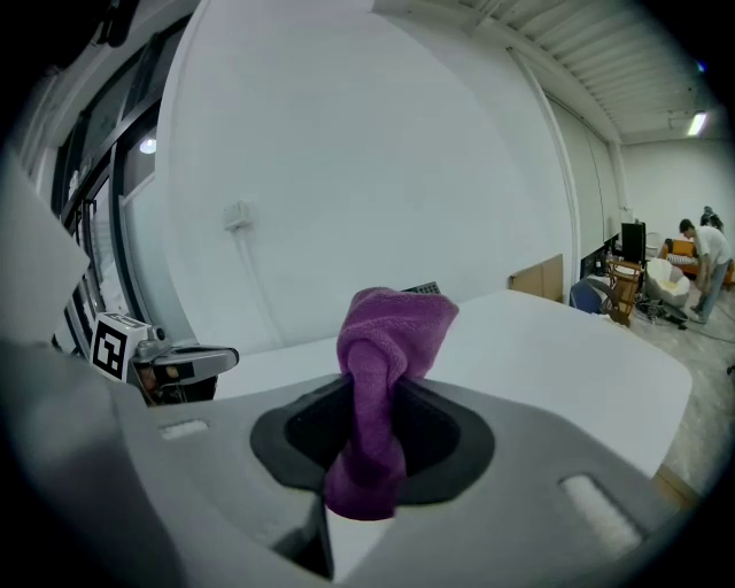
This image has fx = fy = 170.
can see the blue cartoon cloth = no
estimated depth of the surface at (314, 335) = 0.639 meters
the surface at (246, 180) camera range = 0.475 meters
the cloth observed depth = 0.102 meters
